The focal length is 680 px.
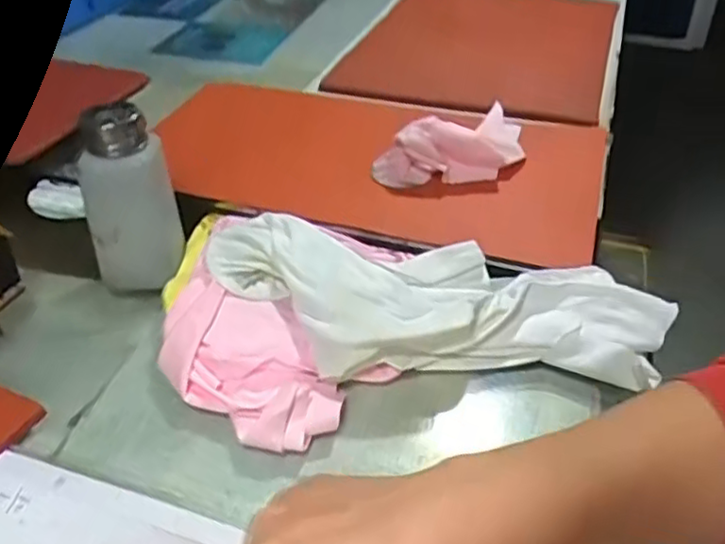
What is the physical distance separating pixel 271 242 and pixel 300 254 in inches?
1.07

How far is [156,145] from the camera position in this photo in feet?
1.502

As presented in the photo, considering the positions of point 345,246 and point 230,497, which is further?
point 345,246

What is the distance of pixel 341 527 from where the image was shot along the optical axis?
225 millimetres

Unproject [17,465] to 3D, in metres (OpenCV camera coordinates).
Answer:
(-0.189, 0.106, 0.370)

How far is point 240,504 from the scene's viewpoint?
35.6 cm

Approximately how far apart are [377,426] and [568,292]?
158 millimetres

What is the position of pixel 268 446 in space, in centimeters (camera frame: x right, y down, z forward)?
(-5.2, 9.6, 37.5)

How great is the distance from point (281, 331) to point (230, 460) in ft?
0.292

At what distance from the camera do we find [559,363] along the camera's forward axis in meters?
0.430

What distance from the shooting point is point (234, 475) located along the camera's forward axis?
0.371 metres

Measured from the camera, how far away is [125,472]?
372mm

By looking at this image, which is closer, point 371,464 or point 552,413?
point 371,464

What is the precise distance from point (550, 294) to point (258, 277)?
19.8 cm

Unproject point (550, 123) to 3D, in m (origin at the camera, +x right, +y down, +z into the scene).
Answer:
(0.178, -0.141, 0.641)

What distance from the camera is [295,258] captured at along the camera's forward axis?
1.514ft

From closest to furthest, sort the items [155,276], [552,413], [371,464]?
[371,464], [552,413], [155,276]

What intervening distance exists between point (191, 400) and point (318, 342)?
0.083 m

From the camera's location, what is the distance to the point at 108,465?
14.82 inches

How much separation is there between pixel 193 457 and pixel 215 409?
0.030 m

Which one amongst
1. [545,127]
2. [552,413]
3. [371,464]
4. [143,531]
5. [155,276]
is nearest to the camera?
[143,531]

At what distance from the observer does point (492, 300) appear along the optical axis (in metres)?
0.444
